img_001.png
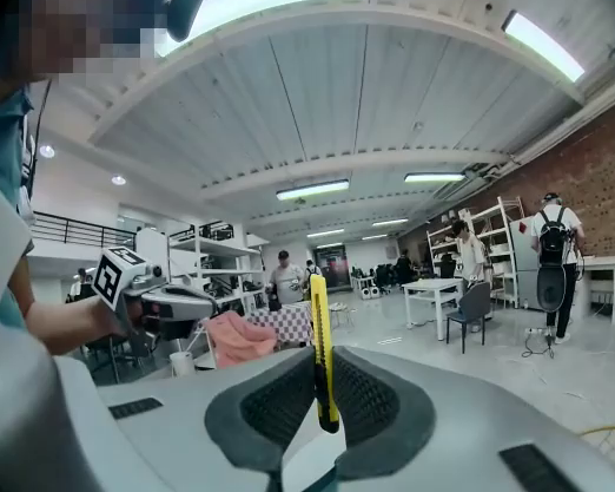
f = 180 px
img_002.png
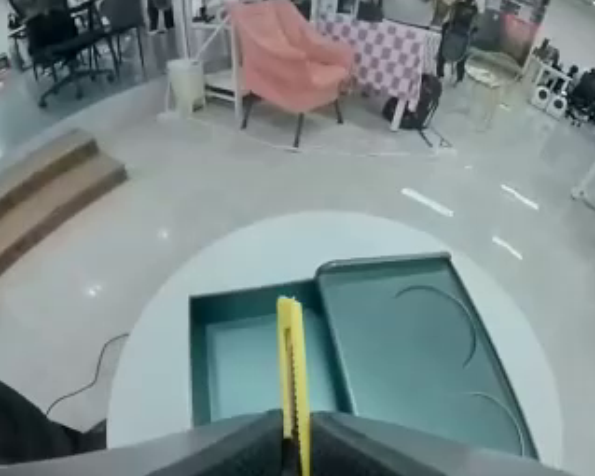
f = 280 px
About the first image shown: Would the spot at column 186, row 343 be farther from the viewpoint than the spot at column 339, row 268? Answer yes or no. No.
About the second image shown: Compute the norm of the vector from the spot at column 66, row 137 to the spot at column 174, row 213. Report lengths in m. 1.15 metres.
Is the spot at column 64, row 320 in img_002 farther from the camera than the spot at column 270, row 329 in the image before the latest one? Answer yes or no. No.
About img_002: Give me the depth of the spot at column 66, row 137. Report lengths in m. 1.65 metres.
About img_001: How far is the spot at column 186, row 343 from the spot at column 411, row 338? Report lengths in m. 3.56 metres.
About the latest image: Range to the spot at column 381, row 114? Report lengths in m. 2.58 metres.
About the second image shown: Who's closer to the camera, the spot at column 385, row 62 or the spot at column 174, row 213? The spot at column 174, row 213.
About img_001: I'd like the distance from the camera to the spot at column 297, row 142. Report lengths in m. 2.40 metres.
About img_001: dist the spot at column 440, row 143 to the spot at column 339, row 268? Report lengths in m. 4.56 metres.
